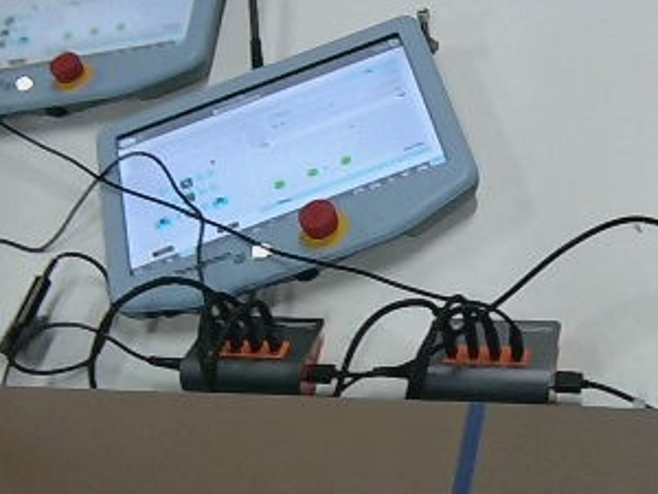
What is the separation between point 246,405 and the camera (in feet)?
1.998

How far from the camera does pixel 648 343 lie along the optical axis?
0.666m

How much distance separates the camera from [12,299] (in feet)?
2.855

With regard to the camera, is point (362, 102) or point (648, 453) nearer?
point (648, 453)

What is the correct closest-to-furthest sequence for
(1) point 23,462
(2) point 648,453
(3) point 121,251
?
(2) point 648,453, (1) point 23,462, (3) point 121,251

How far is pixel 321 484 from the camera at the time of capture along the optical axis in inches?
22.09

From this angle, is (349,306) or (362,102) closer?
(349,306)

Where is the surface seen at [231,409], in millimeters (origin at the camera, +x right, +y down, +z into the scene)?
(-58, 97, 610)

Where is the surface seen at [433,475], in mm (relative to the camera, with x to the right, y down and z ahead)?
(56, 124, 544)

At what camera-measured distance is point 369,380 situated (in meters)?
0.704

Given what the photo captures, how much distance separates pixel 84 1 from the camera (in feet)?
3.452

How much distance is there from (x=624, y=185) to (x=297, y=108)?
0.279 metres

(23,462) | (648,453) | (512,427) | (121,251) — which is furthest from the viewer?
(121,251)

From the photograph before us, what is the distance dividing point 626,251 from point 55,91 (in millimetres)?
547

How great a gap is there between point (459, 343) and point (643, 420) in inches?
6.72

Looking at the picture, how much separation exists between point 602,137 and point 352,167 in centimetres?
19.8

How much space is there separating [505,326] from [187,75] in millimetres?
425

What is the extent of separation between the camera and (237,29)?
99.1 centimetres

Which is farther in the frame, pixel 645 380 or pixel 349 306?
pixel 349 306

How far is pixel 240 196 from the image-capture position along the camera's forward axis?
2.696ft

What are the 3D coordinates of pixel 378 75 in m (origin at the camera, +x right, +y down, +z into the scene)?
(0.042, -0.142, 0.858)

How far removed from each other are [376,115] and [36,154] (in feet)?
1.096

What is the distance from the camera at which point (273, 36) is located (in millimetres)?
976
